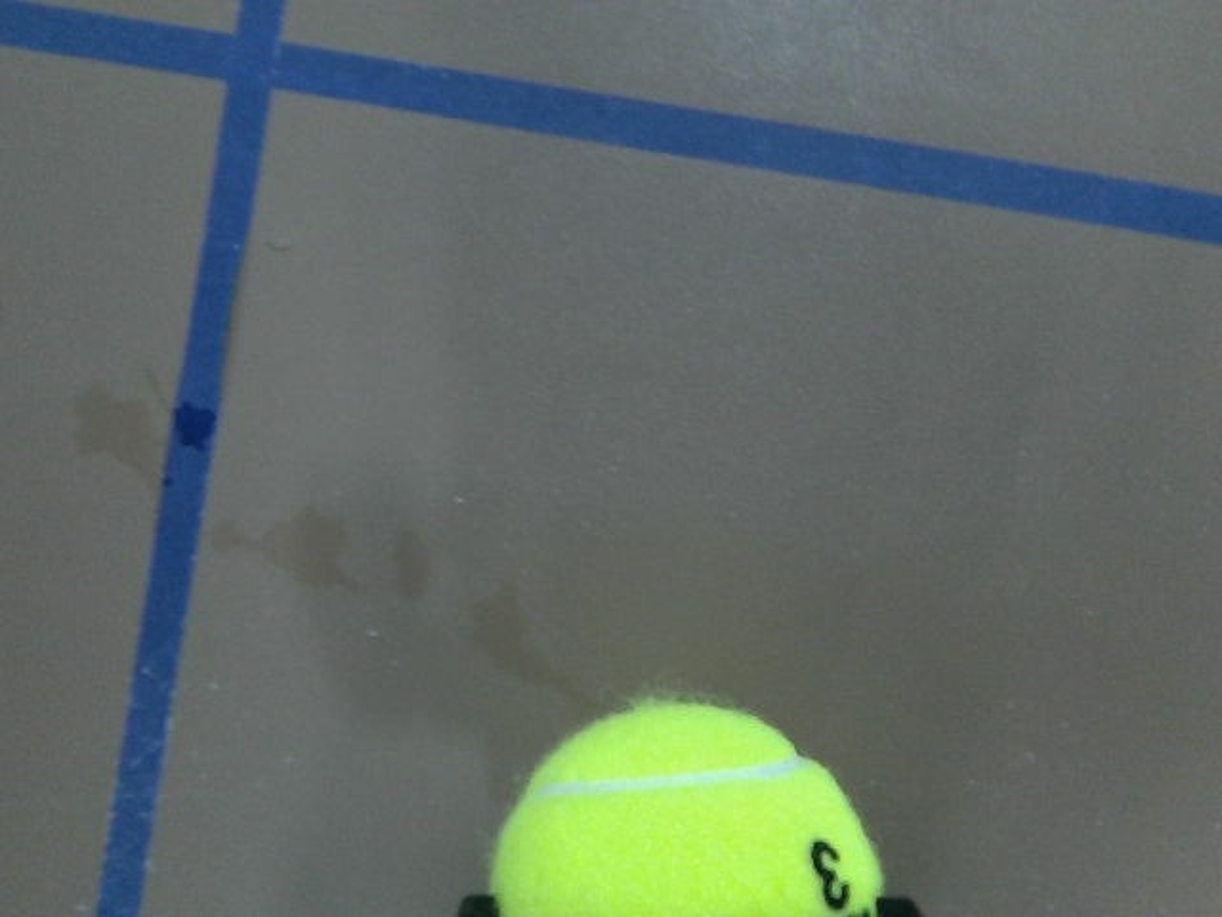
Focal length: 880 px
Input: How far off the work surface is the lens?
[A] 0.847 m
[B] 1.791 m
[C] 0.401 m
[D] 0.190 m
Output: D
